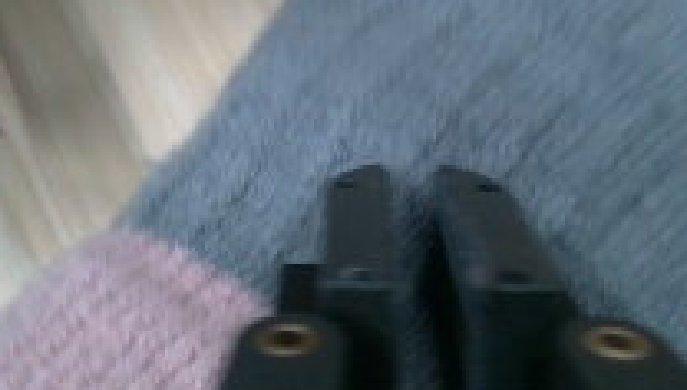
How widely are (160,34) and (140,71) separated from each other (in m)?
0.011

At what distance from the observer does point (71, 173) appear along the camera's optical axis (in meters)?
0.160

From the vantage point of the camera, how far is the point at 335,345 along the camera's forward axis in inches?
2.60

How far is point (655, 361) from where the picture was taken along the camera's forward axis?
63 millimetres

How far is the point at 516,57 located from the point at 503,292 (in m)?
0.060

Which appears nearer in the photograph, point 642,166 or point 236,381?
point 236,381

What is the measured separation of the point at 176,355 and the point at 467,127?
2.18 inches

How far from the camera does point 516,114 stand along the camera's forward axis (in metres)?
0.113

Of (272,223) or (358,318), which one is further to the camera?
(272,223)

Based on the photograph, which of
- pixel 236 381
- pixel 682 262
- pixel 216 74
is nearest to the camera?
pixel 236 381

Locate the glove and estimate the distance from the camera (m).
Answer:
(563, 74), 0.116 m

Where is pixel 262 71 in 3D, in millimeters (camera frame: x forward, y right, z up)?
(129, -15, 22)

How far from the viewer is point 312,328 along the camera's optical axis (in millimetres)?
69

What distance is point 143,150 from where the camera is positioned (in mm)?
159

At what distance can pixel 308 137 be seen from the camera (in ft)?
0.379

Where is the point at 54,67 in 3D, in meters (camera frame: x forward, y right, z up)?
(0.173, -0.070, 0.031)

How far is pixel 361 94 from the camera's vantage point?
0.120 meters

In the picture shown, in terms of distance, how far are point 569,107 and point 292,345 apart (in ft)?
0.215
